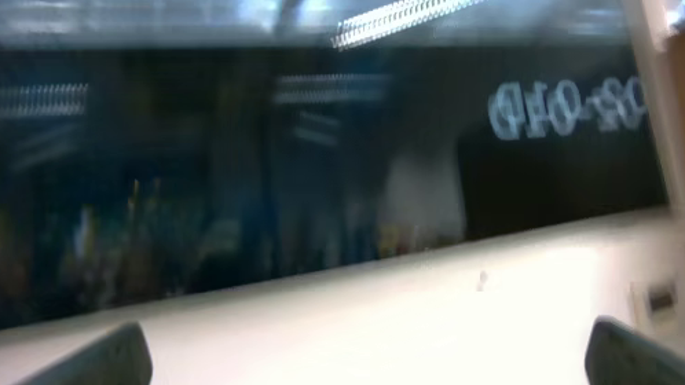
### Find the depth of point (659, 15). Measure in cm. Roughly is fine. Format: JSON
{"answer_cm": 98}

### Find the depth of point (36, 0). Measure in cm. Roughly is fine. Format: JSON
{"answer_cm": 68}

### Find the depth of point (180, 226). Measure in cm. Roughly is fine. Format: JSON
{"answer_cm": 69}

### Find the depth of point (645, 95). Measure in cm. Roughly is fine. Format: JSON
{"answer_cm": 100}

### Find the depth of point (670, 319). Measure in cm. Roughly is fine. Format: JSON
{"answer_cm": 89}

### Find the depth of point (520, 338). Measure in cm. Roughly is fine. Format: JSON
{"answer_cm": 79}

